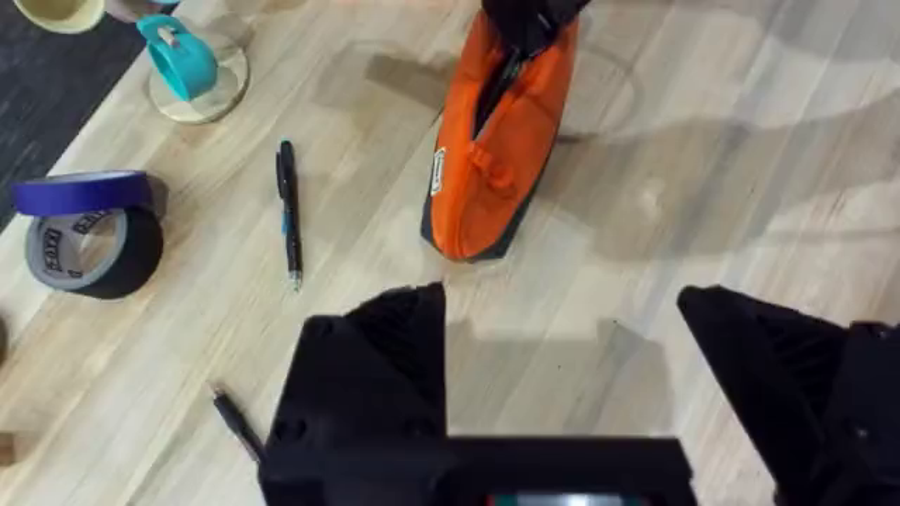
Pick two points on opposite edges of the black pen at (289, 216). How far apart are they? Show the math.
True span ≈ 14.0 cm
Opposite edges: (283, 141), (295, 289)
Span in pixels = sqrt((295 - 283)^2 + (289 - 141)^2) = 148 px
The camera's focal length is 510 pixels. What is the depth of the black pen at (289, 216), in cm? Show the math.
Distance = focal length * true span / span in pixels = 510 * 14.0 / 148 = 48.2 cm
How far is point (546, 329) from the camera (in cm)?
42.2
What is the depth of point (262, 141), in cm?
49.3
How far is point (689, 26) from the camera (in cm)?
47.5
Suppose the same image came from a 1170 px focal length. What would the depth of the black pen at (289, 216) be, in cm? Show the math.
Distance = focal length * true span / span in pixels = 1170 * 14.0 / 148 = 110.7 cm
